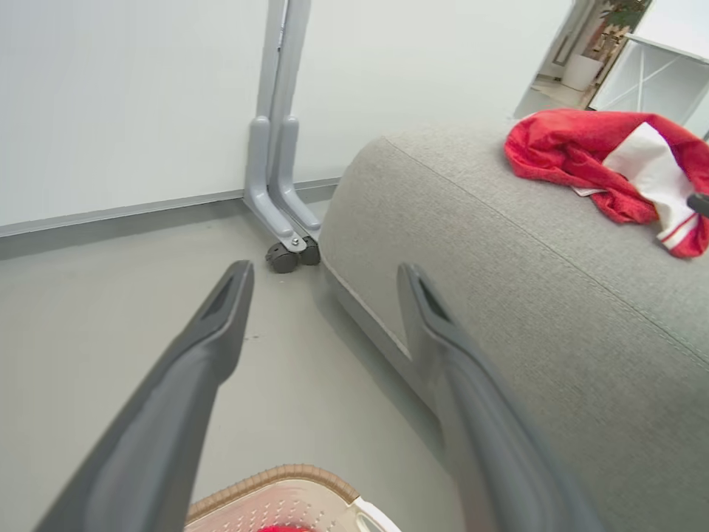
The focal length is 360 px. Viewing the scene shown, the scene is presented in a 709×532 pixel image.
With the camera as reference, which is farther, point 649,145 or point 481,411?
point 649,145

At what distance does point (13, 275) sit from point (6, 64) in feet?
1.03

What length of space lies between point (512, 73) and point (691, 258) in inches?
37.23

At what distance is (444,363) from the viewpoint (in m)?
0.08

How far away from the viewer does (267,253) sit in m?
0.67

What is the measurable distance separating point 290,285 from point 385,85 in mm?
500

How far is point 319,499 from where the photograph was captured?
12.50 inches

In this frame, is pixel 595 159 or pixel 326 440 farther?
pixel 326 440

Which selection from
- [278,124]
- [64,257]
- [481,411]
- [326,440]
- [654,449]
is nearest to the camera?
[481,411]

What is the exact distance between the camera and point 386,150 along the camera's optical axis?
0.48 metres

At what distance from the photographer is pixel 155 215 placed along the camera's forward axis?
70.6cm

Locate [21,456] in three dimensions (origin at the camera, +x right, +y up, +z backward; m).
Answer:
(-0.364, -0.212, -0.353)

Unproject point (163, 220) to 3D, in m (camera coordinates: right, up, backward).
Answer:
(-0.388, 0.092, -0.699)

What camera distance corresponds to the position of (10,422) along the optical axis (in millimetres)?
371

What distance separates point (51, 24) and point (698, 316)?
2.406ft

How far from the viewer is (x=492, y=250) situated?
385 millimetres

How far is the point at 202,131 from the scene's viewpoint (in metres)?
0.60

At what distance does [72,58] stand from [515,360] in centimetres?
63.6

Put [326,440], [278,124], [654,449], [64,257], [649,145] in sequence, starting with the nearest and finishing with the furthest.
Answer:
[654,449]
[649,145]
[326,440]
[64,257]
[278,124]

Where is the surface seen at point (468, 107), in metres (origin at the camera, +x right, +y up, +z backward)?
(0.331, 0.461, -1.075)

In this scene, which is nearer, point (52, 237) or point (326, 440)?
point (326, 440)

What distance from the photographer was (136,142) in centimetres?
53.4

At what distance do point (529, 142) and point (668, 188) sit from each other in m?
0.14
